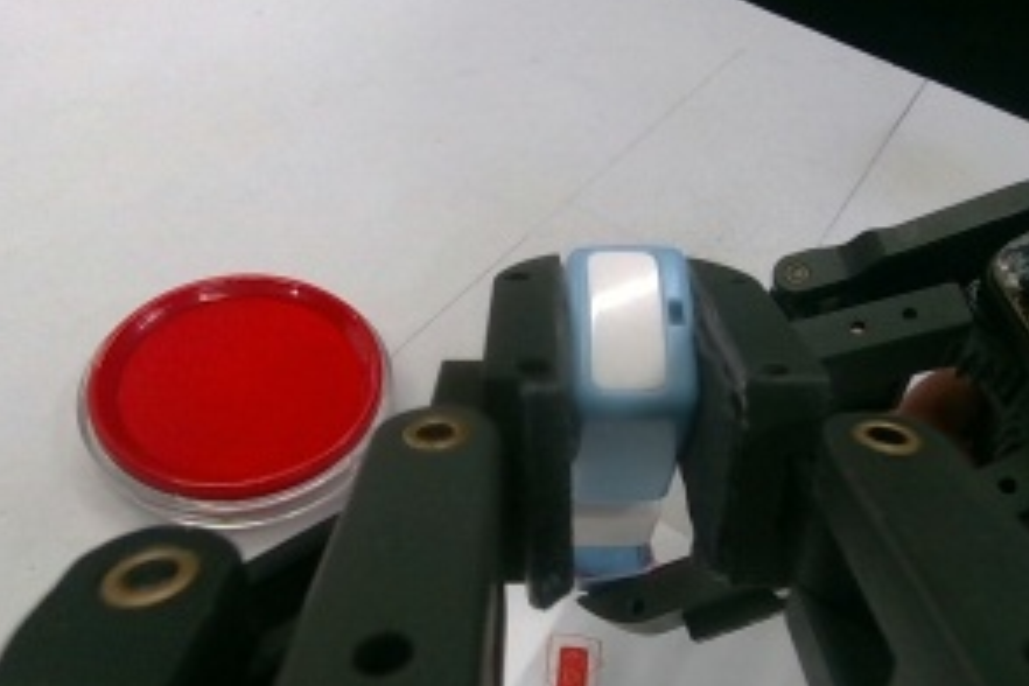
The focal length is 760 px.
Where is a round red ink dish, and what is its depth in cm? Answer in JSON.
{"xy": [236, 383], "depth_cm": 20.5}
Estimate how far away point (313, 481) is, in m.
0.193
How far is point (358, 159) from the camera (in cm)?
29.3
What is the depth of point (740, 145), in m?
0.353
